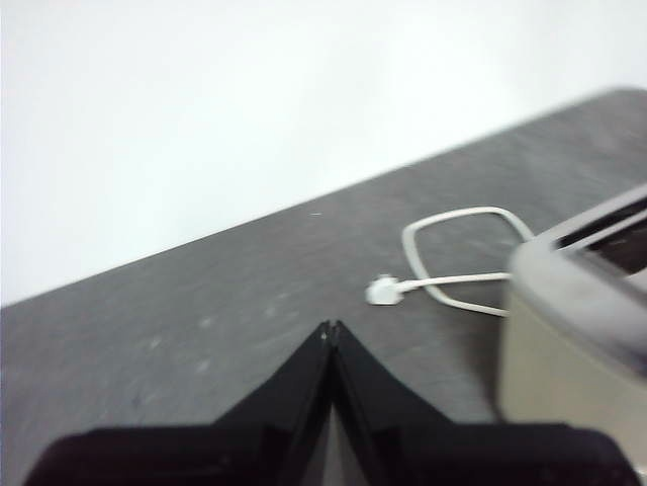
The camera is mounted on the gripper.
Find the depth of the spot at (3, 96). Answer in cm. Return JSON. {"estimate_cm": 53.5}
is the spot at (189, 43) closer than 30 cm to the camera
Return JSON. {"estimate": false}
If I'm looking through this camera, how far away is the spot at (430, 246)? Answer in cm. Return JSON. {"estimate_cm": 63.8}
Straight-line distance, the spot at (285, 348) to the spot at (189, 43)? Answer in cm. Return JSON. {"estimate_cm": 40.4}
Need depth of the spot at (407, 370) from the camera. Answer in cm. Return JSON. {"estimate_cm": 47.5}
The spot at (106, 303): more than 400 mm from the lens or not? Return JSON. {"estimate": true}
